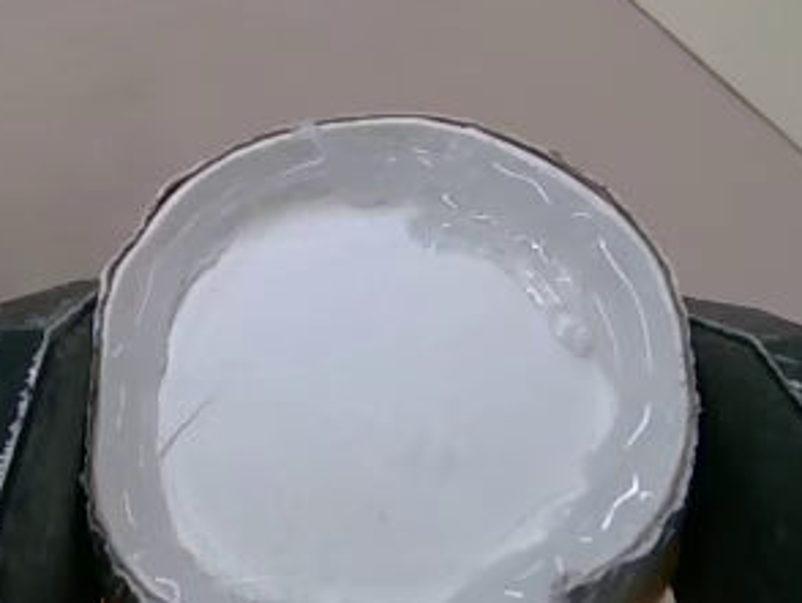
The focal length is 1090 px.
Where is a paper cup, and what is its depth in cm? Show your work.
Pixel: (396, 418)
Edge pixels: (91, 445), (691, 454)
Size in pixels = sqrt((691 - 91)**2 + (454 - 445)**2) = 600 px
Real size ~ 4.4 cm
Depth = focal length * real size / size in pixels = 1090 * 4.4 / 600 = 8.0 cm
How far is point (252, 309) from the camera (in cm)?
9.1
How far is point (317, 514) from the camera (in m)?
0.08
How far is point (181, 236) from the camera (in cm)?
9.5
